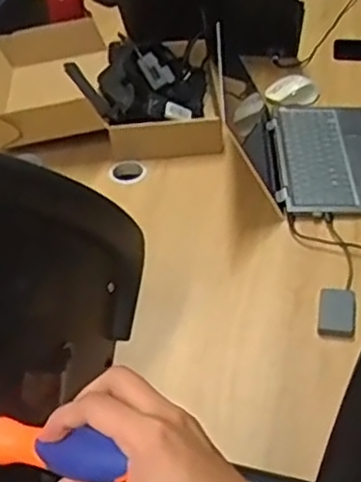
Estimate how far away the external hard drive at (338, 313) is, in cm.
96.8
